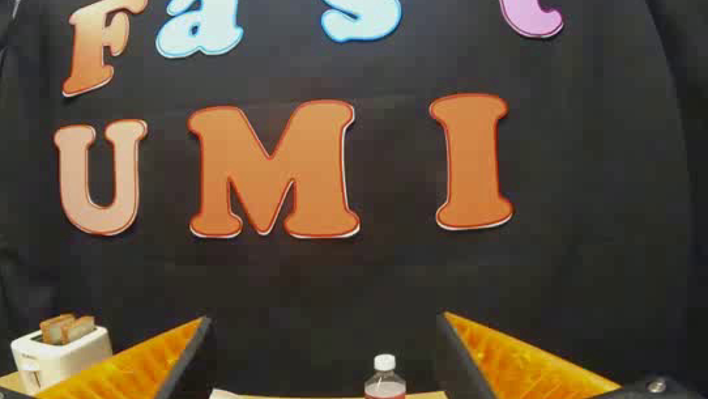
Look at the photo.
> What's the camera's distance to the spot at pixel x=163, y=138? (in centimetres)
about 82.9 cm
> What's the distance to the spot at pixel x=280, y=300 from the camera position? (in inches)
about 31.3 in
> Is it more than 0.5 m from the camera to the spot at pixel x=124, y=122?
yes
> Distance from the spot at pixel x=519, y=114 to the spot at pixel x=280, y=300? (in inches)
about 24.5 in
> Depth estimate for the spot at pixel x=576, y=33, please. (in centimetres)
about 79.2 cm
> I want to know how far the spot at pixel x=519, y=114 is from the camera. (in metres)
about 0.790 m
